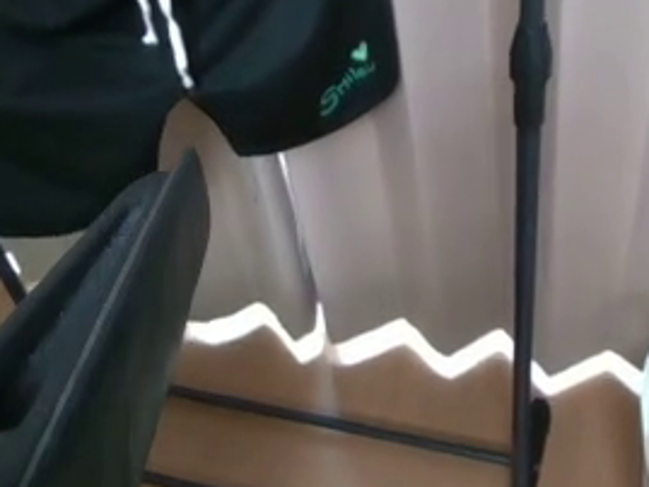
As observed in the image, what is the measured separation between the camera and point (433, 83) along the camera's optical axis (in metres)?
0.99

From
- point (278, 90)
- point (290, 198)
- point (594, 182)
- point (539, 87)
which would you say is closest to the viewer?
point (539, 87)

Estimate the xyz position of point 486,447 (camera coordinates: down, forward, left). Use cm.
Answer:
(34.0, 128.4, -27.1)

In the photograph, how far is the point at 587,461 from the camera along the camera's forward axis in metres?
1.24

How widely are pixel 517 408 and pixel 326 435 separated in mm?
473

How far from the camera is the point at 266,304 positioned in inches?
59.71

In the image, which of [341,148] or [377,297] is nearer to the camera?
[341,148]

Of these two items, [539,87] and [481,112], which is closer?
[539,87]

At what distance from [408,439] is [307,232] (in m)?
0.39

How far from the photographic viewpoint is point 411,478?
4.173 ft

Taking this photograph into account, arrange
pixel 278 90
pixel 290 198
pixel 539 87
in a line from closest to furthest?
1. pixel 539 87
2. pixel 278 90
3. pixel 290 198

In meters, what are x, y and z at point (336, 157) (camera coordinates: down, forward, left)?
(-0.128, 1.157, -0.021)

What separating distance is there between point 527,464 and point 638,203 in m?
0.41

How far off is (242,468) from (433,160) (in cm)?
62.5

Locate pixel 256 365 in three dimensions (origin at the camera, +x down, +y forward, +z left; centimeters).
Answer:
(22.5, 148.7, 12.0)

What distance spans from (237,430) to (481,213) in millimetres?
577

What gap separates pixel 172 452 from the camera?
1.38 metres

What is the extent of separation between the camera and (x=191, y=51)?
2.464ft

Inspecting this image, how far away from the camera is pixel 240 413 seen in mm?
1416

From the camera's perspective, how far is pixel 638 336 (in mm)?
1251

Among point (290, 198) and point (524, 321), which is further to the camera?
point (290, 198)

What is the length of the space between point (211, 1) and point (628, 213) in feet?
2.23

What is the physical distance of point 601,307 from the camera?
123.8cm
